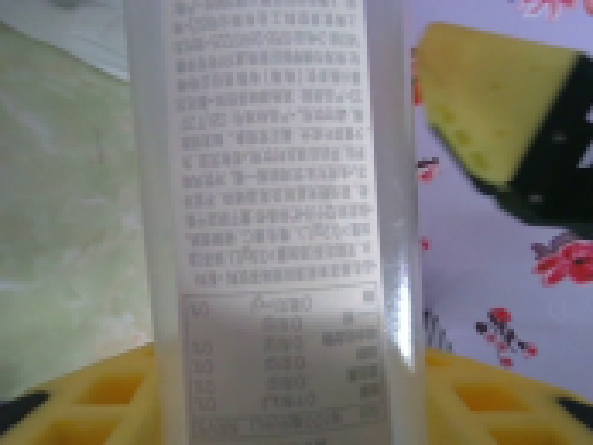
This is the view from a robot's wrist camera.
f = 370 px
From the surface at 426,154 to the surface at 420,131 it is 0.037m.
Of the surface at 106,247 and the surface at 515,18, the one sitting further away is the surface at 515,18.
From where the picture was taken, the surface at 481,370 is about 0.073m away.
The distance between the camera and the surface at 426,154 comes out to 0.567m.
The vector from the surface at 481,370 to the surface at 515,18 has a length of 0.549m.
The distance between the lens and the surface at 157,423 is 0.061m.
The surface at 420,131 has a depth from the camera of 0.559m.
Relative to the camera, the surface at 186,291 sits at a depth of 0.059m.
